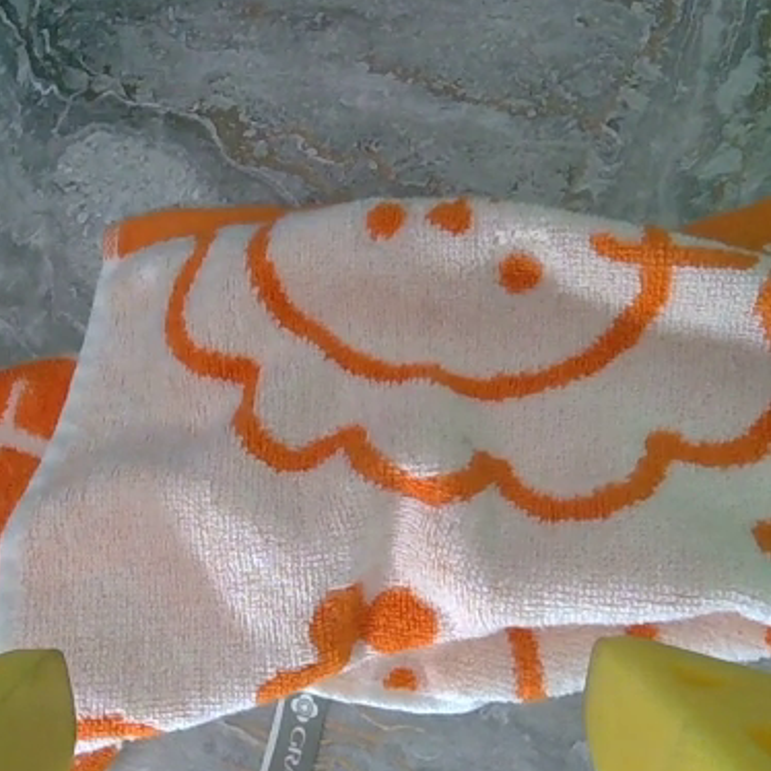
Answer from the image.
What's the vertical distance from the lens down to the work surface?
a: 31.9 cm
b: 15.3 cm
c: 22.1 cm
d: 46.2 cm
c
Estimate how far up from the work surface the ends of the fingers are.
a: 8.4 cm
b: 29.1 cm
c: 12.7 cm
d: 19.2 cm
c
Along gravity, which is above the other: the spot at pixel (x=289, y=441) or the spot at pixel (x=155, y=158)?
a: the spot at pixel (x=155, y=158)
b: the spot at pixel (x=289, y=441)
b
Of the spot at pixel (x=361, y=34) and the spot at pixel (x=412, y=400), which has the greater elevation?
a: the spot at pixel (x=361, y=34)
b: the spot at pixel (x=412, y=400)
b
